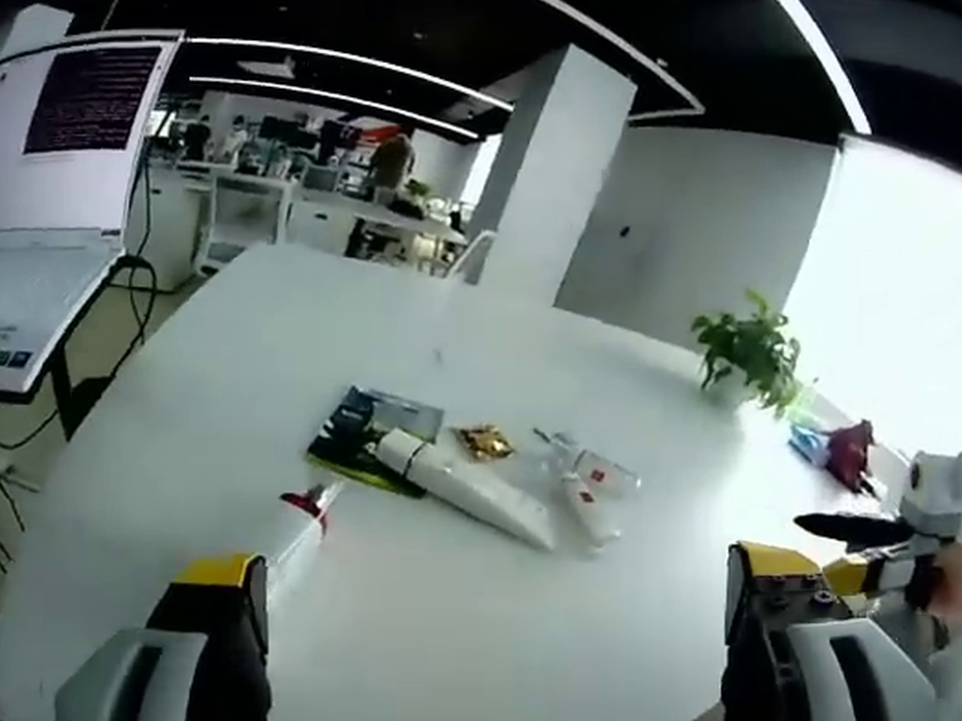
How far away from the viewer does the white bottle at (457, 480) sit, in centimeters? 34.2
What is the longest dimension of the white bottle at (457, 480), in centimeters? 18.1
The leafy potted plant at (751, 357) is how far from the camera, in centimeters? 91.1
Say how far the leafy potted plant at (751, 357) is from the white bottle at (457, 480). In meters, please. 0.955
